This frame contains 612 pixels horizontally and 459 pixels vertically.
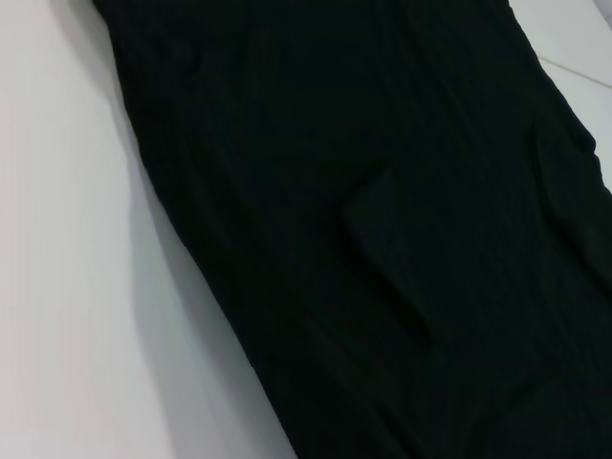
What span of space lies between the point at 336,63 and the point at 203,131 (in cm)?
14.6

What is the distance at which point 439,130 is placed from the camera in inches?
16.60

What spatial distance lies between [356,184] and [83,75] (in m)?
0.152

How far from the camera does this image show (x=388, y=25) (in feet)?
1.490

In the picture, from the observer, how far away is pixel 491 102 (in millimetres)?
493

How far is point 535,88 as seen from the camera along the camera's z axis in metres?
0.562

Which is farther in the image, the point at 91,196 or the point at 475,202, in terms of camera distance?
the point at 475,202

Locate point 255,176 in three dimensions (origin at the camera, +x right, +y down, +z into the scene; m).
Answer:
(-0.022, -0.028, 0.287)

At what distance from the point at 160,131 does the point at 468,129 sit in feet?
0.874

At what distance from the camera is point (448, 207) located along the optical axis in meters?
0.383

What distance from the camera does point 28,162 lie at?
21.8cm

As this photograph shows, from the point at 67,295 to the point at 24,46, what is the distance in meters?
0.109

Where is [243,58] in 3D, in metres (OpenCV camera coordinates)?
(-0.031, -0.097, 0.325)

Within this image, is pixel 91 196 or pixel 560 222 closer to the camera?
pixel 91 196

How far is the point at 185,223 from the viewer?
247mm

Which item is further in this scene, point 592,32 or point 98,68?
point 592,32

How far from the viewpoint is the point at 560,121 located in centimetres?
55.5

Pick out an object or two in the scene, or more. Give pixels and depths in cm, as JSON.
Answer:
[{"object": "shirt", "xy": [382, 230], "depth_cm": 32.1}]
